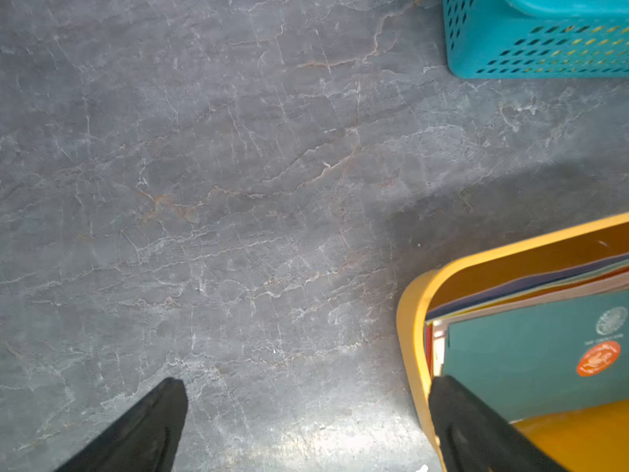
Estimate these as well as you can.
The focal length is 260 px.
| estimated depth of pixel x=569, y=26 (inches) | 7.0 |
| farther one between pixel x=54, y=177 and pixel x=528, y=129 | pixel x=528, y=129 |
| pixel x=11, y=166 distance to camera (inches) | 8.6 |
